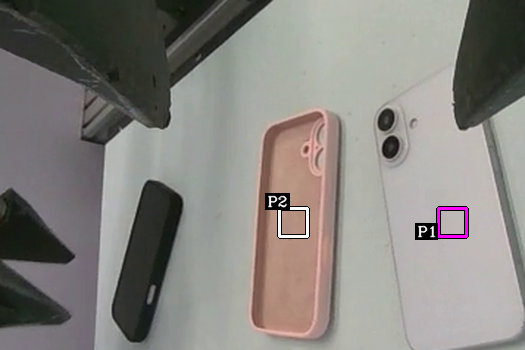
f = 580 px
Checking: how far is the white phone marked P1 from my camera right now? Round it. 29 cm
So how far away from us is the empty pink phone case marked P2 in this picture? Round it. 40 cm
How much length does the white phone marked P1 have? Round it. 15 cm
